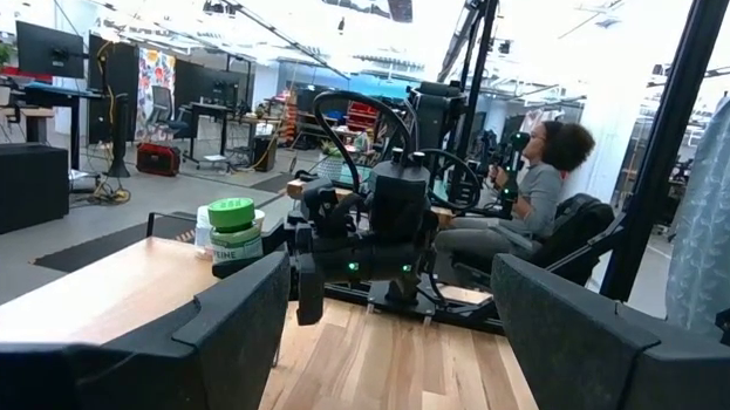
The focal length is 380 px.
The estimated depth of the spot at (233, 15) from the camera is 17.5 feet.
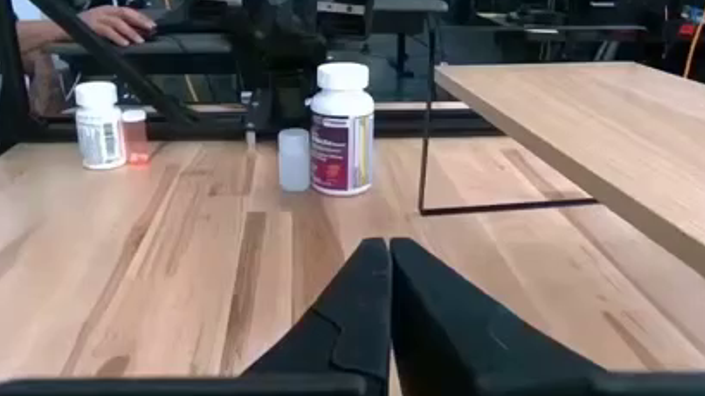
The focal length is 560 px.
The estimated depth of the tall white bottle at pixel (343, 128) from the camera is 1.8 feet.
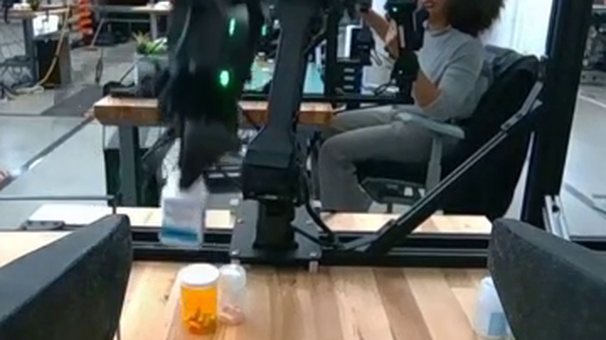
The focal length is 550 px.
The estimated depth of the person at pixel (446, 63) from the camera is 5.9 feet.
